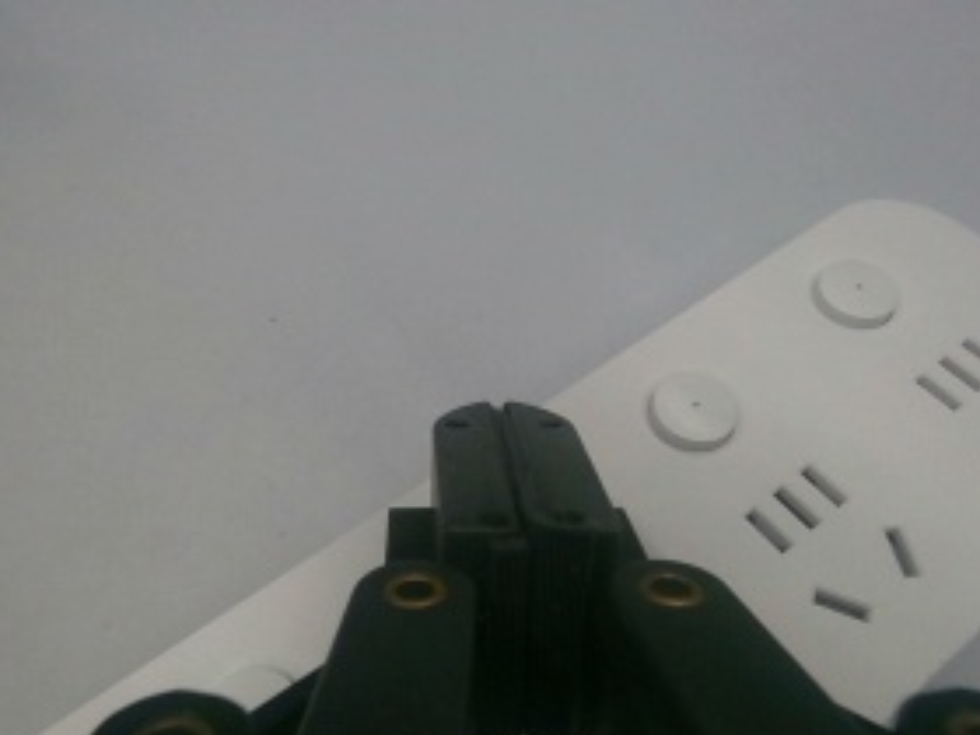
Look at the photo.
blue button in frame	No
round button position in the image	<691, 411>
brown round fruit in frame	No
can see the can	No
